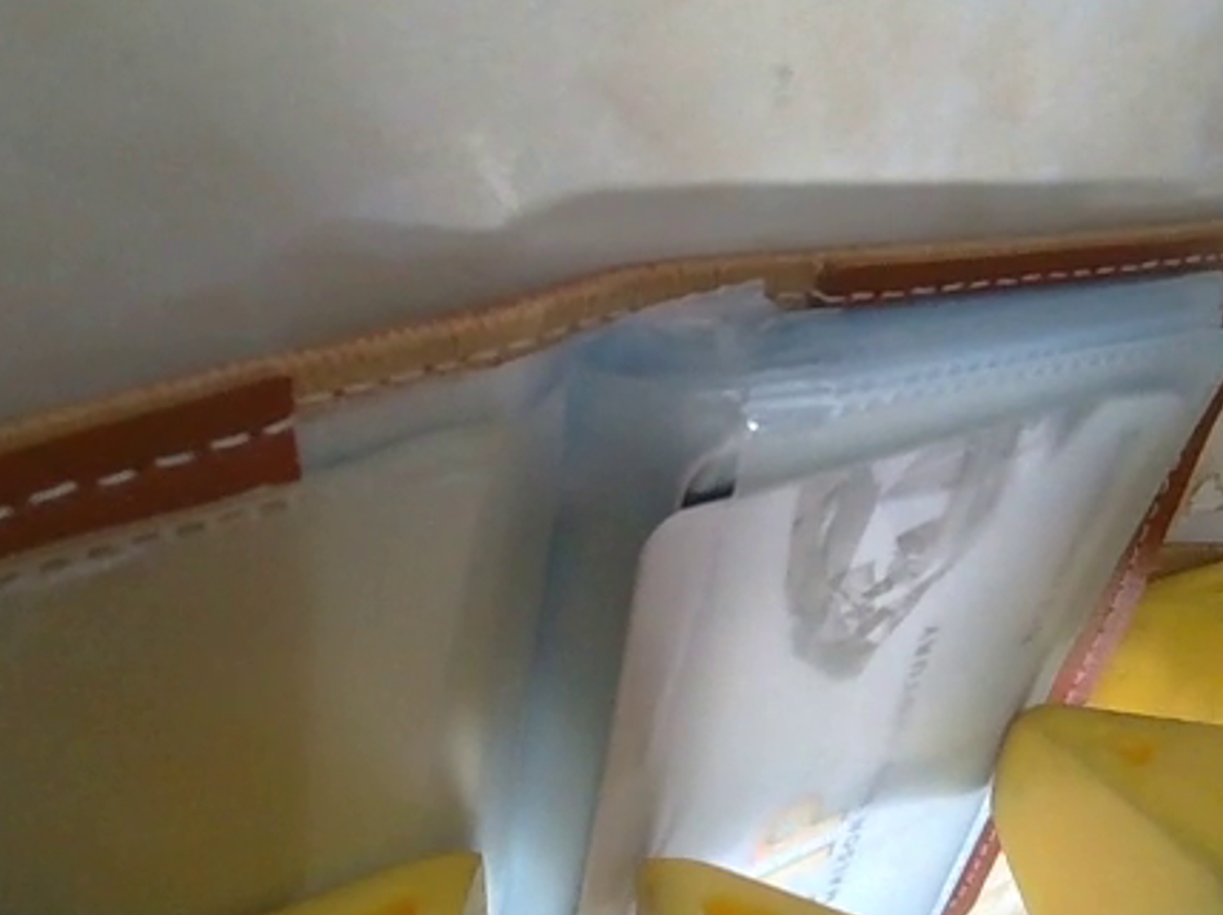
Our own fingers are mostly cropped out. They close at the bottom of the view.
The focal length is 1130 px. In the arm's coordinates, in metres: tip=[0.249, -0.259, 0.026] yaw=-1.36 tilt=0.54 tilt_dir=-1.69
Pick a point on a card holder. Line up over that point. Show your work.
Card holder: at (64, 691)
Spot straight below the gripper: (563, 909)
Offset right in the image ≈ -0.030 m
Offset up in the image ≈ 0.035 m
Image right, in the arm's axes = (cos(yaw), sin(yaw)) = (cos(-1.36), sin(-1.36)) = (0.209, -0.978)
Image up, in the arm's axes = (-sin(yaw), cos(yaw)) = (0.978, 0.209)
Move = offset right * image right + offset up * image up = -0.030 * (0.209, -0.978) + 0.035 * (0.978, 0.209) = (0.028, 0.037) m
Goal = tip + move = (0.249, -0.259) + (0.028, 0.037) = (0.277, -0.222) m
Length of the move = sqrt(0.028^2 + 0.037^2) = 0.046 m
Already lined up (within 0.02 m)? 0.046 >= 0.02, so no
